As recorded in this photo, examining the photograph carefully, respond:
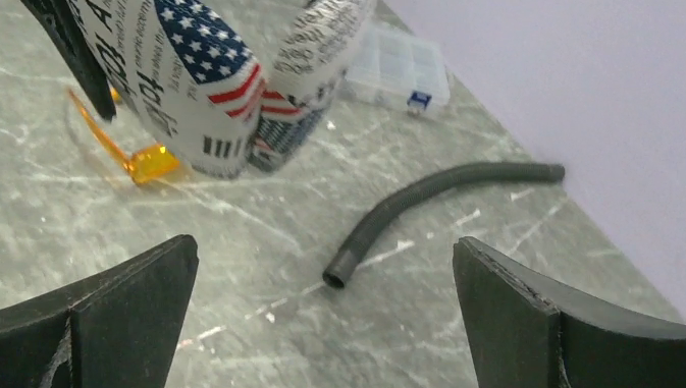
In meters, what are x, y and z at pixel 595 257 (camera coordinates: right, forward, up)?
(0.315, 0.548, -0.079)

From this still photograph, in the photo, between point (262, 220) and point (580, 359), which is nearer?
point (580, 359)

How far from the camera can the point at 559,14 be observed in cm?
56.2

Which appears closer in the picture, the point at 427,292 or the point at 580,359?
the point at 580,359

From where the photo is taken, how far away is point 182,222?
408 mm

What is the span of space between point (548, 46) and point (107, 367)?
0.630 m

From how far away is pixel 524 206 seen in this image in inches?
22.31

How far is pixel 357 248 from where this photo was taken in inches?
16.65

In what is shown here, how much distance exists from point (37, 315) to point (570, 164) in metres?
0.638

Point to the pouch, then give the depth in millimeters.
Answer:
[208, 81], 112 millimeters

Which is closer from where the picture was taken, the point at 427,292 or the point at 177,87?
the point at 177,87

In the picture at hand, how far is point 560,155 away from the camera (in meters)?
0.611

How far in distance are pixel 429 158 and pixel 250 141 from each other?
0.453m

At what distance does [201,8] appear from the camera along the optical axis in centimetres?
10.4

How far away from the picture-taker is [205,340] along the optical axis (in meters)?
0.351

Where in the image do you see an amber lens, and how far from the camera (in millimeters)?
(146, 165), 408 millimeters

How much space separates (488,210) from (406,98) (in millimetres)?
180

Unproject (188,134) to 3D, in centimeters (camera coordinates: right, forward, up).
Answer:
(-4.8, 13.7, 1.8)

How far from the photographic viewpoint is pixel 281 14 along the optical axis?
0.670 meters
